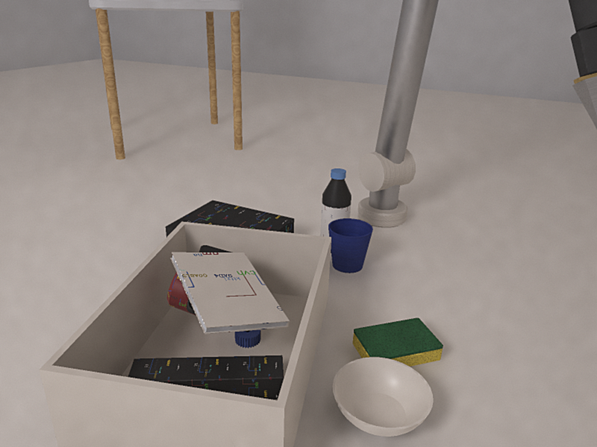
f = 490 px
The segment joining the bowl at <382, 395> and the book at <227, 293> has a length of 0.246 meters.
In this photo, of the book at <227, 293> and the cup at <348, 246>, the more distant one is the cup.
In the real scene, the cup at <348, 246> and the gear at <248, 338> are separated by 0.279 meters, point to point.
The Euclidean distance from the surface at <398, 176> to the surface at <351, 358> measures 0.507 meters.
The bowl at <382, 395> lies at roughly 0.651 meters from the camera.
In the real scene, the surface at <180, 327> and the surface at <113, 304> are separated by 0.162 meters, point to point.
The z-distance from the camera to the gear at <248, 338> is 0.727 meters.
